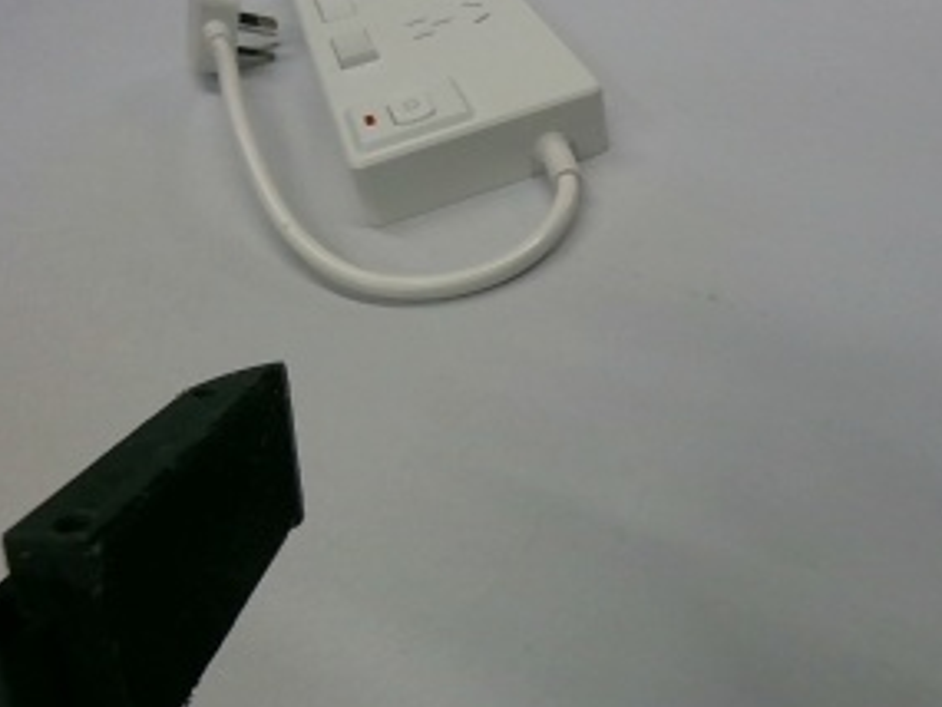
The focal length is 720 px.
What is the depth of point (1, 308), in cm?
23.4
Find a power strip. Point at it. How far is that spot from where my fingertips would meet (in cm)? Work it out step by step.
Where the fingertips would meet: pixel (614, 381), depth ≈ 11.2 cm
Power strip: pixel (454, 80), depth ≈ 24.6 cm
Ahead = object depth - fingertip depth = 24.6 - 11.2 = 13.4 cm
Right of the fingertips ≈ -4.4 cm
Down from the fingertips ≈ -9.5 cm
Distance = √(ahead² + right² + down²) = √(13.4² + (-4.4)² + (-9.5)²) = 17.0 cm
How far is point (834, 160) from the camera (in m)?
0.233
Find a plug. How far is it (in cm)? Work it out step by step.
Pixel: (216, 8)
Opposite edges: (190, 26), (275, 26)
Span in pixels = 275 - 190 = 85 px
True span ≈ 3.6 cm
Depth = focal length × true span / span in pixels = 720 × 3.6 / 85 = 30.5 cm
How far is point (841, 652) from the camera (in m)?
0.136
